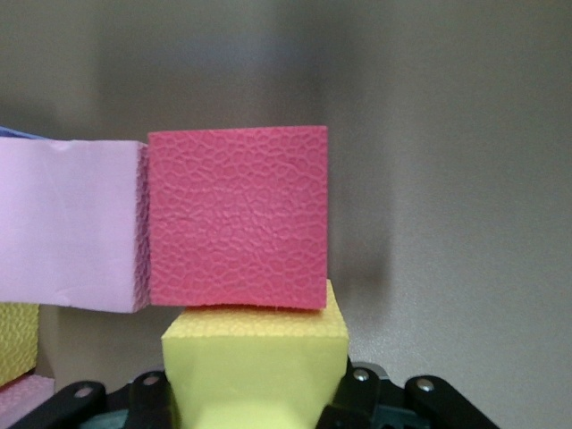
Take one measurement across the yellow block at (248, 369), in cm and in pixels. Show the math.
Actual size: about 5.4 cm
Edges: (172, 385), (348, 349)
Size in pixels = sqrt((348 - 172)^2 + (385 - 349)^2) = 180 px
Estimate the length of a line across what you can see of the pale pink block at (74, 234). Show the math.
Actual size: about 5.3 cm
Edges: (74, 140), (74, 307)
Size in pixels = 307 - 140 = 167 px
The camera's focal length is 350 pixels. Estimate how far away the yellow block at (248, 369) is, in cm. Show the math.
Distance from the camera = focal length * actual size / size in pixels = 350 * 5.4 / 180 = 10.5 cm
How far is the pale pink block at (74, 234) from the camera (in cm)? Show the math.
Distance from the camera = focal length * actual size / size in pixels = 350 * 5.3 / 167 = 11.1 cm
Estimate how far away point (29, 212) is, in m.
0.110
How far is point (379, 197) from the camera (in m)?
0.166
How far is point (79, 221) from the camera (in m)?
0.109
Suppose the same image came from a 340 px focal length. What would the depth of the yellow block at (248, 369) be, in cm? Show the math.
Distance from the camera = focal length * actual size / size in pixels = 340 * 5.4 / 180 = 10.2 cm
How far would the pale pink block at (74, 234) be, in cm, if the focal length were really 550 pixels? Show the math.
Distance from the camera = focal length * actual size / size in pixels = 550 * 5.3 / 167 = 17.5 cm
